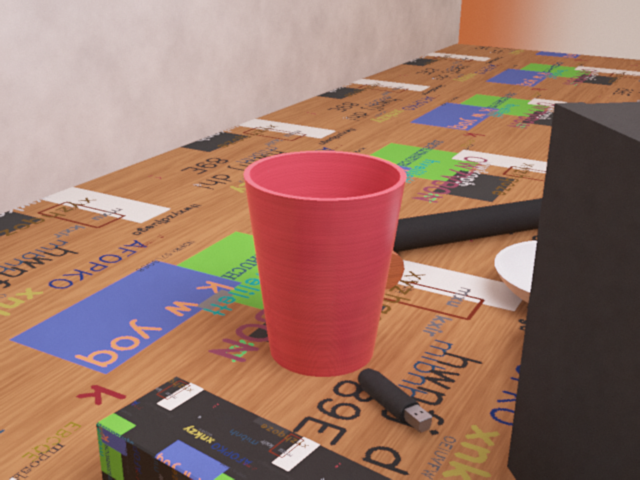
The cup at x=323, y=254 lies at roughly 0.388m from the camera.
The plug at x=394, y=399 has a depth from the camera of 0.388m.
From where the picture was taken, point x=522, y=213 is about 0.611m away.
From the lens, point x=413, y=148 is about 0.855m away.
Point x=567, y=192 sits 0.289m from the camera.
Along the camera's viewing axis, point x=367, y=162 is 0.443m out.
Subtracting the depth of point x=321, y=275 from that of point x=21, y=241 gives 0.203m.
